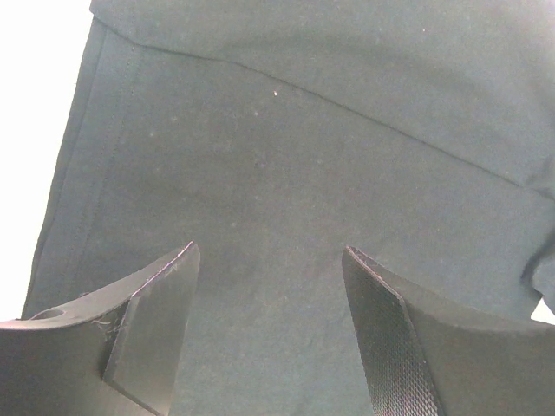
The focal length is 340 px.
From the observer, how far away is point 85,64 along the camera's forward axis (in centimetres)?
17.0

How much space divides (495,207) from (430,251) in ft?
0.226

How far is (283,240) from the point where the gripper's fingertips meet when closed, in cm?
8.5

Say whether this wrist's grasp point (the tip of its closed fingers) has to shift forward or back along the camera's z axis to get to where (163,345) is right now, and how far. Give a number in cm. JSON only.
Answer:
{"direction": "back", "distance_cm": 4.3}

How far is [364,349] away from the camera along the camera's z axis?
11.3 cm

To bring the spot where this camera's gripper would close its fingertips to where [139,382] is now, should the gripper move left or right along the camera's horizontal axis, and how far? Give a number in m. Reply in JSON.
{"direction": "left", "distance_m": 0.033}

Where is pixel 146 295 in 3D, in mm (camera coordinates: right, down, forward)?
(-34, 23, 92)

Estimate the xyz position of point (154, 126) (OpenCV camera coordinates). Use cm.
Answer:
(-6.4, -4.7, 18.8)

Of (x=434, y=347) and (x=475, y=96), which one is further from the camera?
(x=475, y=96)

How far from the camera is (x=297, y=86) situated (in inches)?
8.04

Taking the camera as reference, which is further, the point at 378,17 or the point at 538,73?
the point at 538,73

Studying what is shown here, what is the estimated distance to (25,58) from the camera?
0.532 ft

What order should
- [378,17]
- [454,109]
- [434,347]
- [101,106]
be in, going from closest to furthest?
1. [434,347]
2. [101,106]
3. [378,17]
4. [454,109]

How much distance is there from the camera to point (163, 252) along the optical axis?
212 mm

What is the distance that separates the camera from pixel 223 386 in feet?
0.846

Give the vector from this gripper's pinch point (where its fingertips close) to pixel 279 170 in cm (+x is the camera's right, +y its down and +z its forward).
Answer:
(0.7, -4.4, 6.8)

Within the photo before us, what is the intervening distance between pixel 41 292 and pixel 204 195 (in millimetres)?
111

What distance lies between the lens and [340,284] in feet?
0.853

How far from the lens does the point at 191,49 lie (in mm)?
182

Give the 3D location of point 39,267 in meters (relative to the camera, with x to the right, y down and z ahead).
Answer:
(-0.132, 0.032, 0.193)

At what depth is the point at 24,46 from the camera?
16.1cm

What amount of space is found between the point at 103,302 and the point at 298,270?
0.574ft

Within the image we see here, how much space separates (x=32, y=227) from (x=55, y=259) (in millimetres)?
22

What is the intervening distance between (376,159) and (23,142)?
0.210 m

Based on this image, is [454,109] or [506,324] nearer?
[506,324]

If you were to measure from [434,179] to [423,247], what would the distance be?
0.056 m

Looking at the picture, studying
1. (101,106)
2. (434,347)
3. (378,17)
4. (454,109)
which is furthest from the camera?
(454,109)
